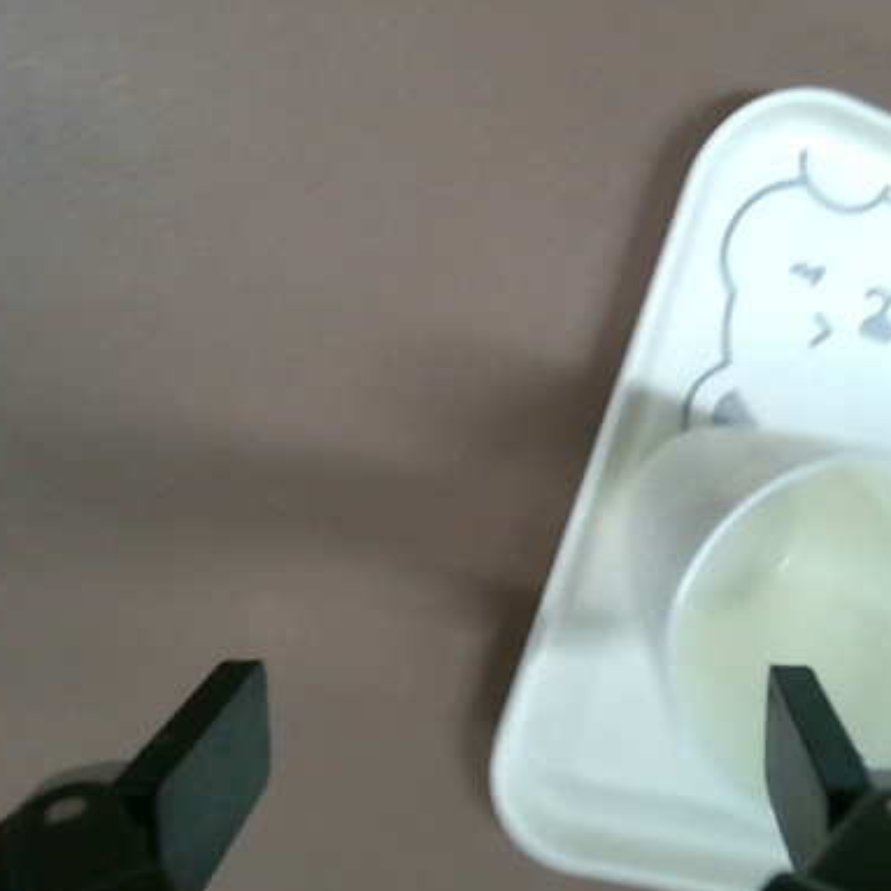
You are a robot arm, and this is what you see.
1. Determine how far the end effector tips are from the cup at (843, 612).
Approximately 0.129m.
